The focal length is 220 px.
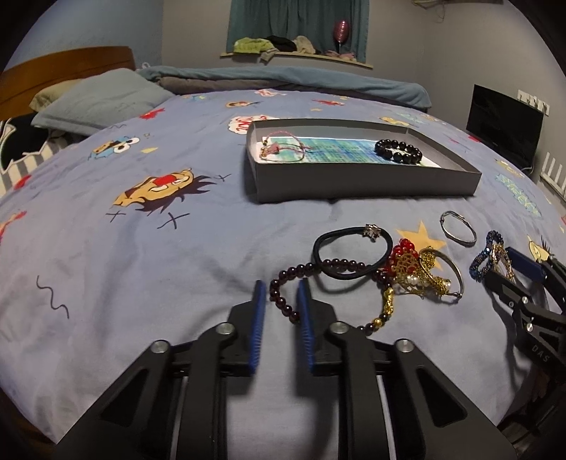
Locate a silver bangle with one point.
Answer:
(458, 228)

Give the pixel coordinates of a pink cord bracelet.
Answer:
(281, 147)

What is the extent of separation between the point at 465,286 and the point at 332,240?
11.8 centimetres

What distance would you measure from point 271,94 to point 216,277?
0.906m

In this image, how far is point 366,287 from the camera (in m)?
0.123

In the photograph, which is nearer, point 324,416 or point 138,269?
point 324,416

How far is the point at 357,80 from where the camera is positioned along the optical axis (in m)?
0.981

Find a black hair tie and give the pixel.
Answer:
(354, 253)

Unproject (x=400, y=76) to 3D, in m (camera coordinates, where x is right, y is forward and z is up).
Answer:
(1.352, 1.746, 1.817)

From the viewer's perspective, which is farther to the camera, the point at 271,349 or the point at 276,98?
the point at 276,98

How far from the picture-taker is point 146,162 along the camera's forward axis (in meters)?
0.257

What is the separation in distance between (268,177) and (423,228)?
0.140 meters

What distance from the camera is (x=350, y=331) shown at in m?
0.070

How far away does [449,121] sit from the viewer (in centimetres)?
141.4

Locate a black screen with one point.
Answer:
(504,126)

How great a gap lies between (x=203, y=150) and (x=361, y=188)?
223 millimetres

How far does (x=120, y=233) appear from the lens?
0.419ft

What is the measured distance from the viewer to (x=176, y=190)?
186 mm

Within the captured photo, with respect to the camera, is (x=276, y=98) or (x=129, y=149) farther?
(x=276, y=98)

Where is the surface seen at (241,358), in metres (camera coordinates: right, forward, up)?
(-0.013, 0.061, -0.040)

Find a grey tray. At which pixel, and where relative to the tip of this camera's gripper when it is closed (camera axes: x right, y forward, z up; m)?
(364, 184), offset (0.073, 0.050, 0.079)

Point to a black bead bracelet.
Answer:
(398, 150)

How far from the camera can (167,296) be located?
0.106 meters
